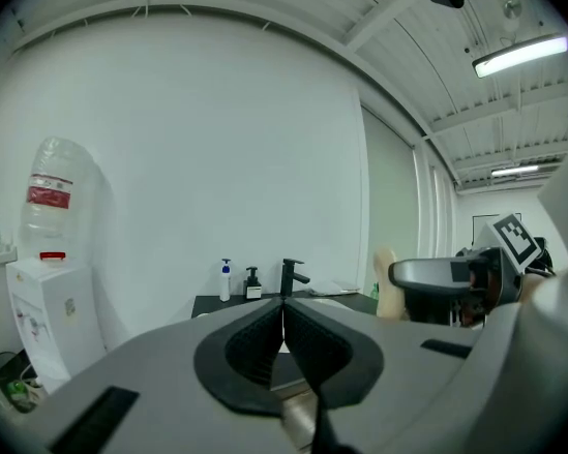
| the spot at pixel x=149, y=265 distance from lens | 51 centimeters |
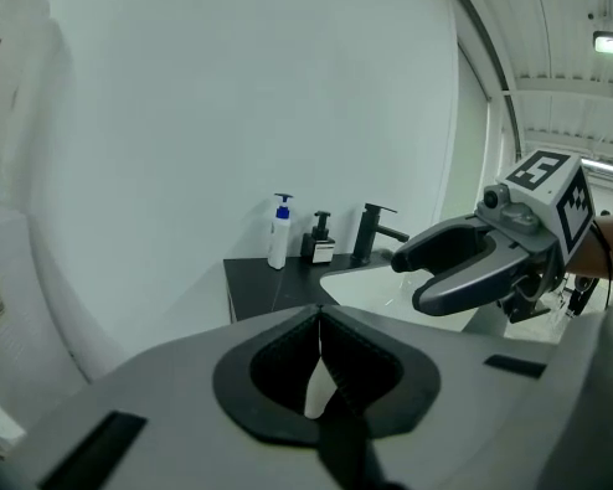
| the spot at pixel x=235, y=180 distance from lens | 38 centimeters |
